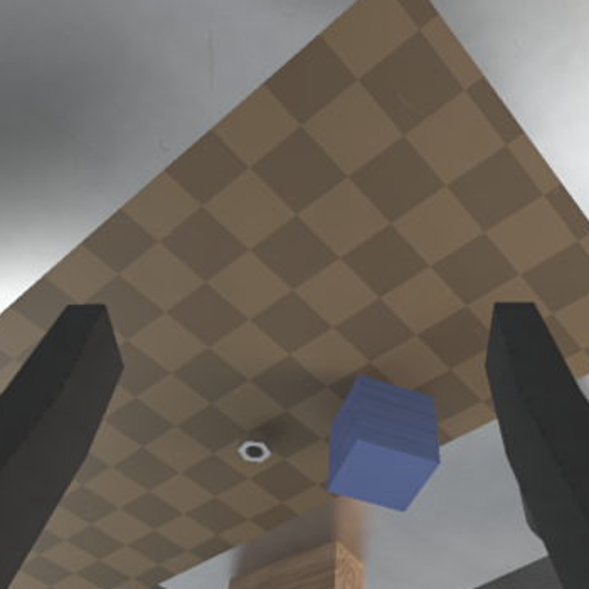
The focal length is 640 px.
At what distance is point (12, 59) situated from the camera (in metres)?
0.249

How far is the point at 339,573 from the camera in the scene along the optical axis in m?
0.409

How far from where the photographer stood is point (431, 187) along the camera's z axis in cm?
26.3

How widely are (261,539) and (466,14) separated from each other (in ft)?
1.124

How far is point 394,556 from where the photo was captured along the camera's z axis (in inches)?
16.83

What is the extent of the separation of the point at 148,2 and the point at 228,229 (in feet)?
0.318

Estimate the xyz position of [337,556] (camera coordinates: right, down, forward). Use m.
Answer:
(0.028, 0.166, 0.415)

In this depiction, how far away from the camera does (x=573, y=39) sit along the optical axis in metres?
0.221

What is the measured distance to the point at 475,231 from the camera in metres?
0.273

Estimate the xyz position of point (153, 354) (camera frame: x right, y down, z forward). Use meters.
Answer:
(-0.071, 0.030, 0.336)

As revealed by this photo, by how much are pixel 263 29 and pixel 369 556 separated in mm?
340

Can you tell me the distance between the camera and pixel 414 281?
292 millimetres

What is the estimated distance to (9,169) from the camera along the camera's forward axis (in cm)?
27.9

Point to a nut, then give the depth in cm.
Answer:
(254,446), 37.2 cm

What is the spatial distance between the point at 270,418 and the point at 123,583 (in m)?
0.210
